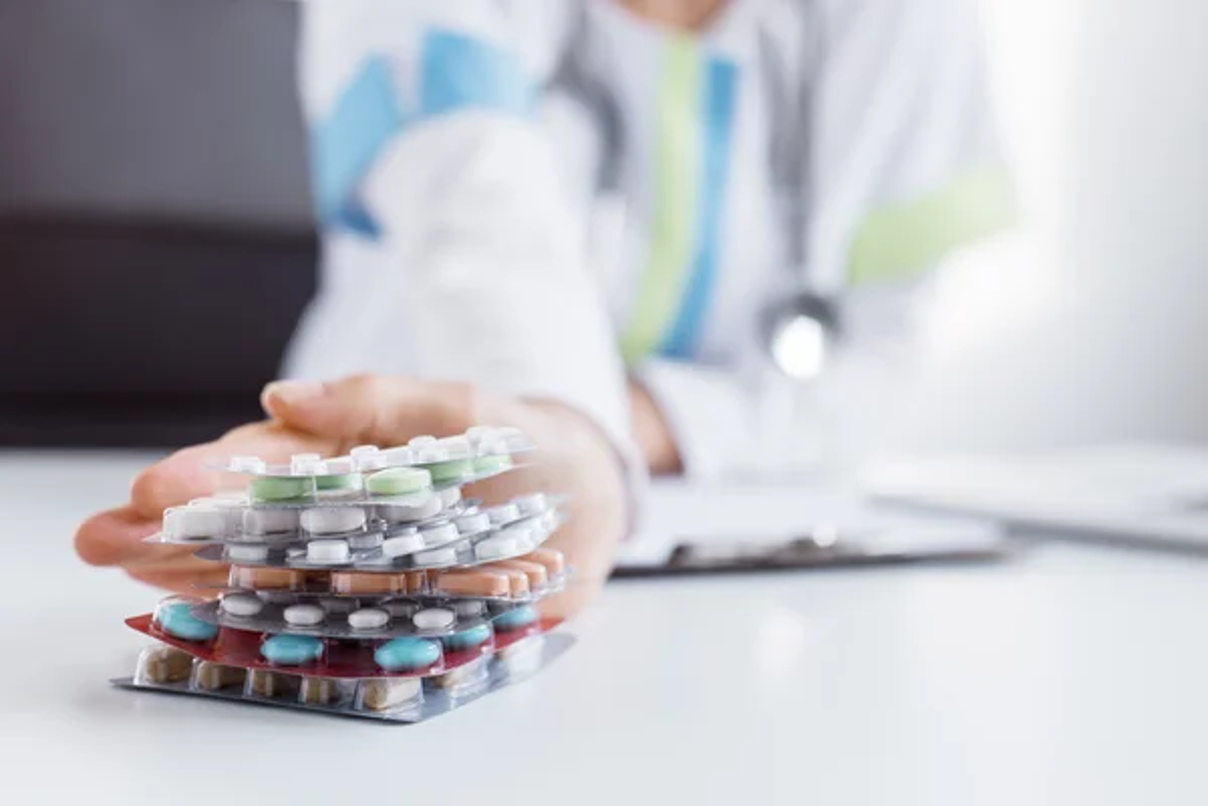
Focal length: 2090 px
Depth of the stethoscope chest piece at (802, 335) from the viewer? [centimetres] 110.2 cm
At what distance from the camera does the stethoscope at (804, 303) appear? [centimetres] 111.0 cm
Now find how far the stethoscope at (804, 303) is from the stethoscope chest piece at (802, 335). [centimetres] 1.9 cm
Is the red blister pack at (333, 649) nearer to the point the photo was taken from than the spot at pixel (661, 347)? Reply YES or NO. YES
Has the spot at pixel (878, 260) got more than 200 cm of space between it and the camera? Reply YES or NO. NO
